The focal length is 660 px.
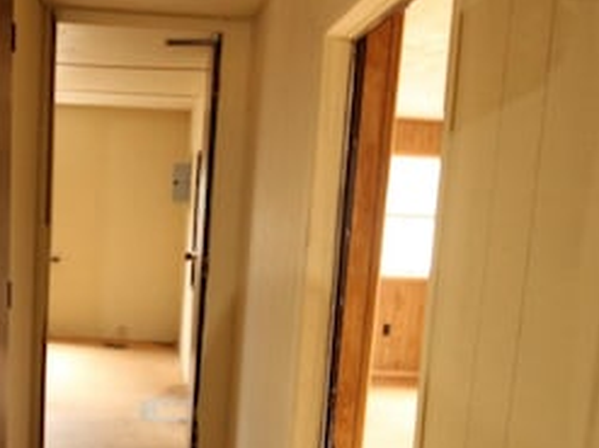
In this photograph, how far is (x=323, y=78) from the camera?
2.05 meters

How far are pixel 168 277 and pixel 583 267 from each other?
6.50 metres

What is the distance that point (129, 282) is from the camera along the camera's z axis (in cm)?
700

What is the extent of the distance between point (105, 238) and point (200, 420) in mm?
3977

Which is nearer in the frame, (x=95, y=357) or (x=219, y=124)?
(x=219, y=124)

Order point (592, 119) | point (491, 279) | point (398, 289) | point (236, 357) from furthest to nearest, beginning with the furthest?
1. point (398, 289)
2. point (236, 357)
3. point (491, 279)
4. point (592, 119)

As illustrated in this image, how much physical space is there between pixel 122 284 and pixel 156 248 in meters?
0.55

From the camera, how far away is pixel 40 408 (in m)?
2.97

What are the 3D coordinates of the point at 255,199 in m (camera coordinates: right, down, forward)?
(-0.22, -0.09, 3.01)

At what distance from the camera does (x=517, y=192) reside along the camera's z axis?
1.04 meters

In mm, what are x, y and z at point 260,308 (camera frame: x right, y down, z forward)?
(-173, 355, 2693)

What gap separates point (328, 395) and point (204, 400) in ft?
5.13

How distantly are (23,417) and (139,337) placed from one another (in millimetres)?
4432

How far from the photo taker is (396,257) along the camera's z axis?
6.12 m

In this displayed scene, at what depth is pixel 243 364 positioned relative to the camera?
298 centimetres

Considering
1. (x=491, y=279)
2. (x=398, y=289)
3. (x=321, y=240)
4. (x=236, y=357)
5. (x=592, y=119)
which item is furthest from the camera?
(x=398, y=289)

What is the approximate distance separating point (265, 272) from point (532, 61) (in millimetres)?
1730

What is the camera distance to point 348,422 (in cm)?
209

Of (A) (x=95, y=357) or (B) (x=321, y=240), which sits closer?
(B) (x=321, y=240)

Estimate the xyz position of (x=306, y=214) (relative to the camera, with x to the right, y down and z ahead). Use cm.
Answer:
(0, -2, 208)

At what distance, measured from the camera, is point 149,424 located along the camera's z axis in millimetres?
4344

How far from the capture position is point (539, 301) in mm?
953

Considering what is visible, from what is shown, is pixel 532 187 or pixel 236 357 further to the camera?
pixel 236 357
